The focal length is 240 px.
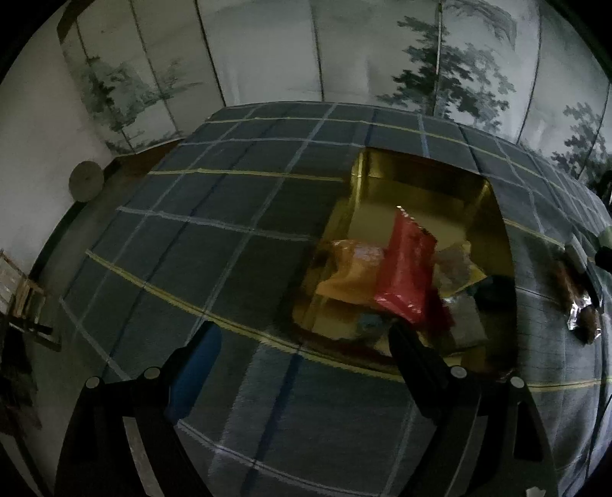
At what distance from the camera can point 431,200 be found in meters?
0.272

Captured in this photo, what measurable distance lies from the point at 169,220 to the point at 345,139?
0.327 meters

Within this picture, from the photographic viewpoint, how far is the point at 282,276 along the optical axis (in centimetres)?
23.6

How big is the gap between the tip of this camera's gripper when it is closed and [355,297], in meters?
0.068

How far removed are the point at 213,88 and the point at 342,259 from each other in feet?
4.101

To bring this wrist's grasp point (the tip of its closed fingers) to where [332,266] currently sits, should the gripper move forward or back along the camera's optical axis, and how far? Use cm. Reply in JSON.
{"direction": "forward", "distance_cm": 7.4}

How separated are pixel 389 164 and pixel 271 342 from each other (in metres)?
0.251

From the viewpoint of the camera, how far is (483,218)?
23.1 cm

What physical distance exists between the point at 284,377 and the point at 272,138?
1.334 feet

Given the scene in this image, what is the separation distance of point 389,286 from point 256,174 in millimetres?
269

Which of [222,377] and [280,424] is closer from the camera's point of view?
[280,424]

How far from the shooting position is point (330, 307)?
208mm

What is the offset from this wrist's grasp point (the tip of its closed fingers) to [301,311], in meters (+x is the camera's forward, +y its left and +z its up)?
(0.040, 0.003, -0.003)

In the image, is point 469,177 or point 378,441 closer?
point 378,441

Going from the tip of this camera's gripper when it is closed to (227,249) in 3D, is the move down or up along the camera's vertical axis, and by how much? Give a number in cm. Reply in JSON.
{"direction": "up", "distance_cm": 4.6}

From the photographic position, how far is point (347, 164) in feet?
1.096

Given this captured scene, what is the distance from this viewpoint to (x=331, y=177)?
0.317 meters

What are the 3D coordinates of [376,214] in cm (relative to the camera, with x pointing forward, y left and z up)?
(26.9, -8.6, 5.4)

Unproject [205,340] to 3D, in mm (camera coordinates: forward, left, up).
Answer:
(94, 44, -36)

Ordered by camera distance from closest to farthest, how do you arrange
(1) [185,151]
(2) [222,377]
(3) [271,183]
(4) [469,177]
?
(2) [222,377] → (4) [469,177] → (3) [271,183] → (1) [185,151]

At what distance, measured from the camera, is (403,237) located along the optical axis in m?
0.197

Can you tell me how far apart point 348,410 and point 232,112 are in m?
0.715

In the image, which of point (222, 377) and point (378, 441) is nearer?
point (378, 441)

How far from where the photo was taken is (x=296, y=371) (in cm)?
18.1

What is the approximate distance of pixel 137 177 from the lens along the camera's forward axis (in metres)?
1.721

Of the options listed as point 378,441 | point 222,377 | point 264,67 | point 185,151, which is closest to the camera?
point 378,441

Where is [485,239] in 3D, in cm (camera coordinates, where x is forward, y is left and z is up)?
(21.8, -21.4, 2.4)
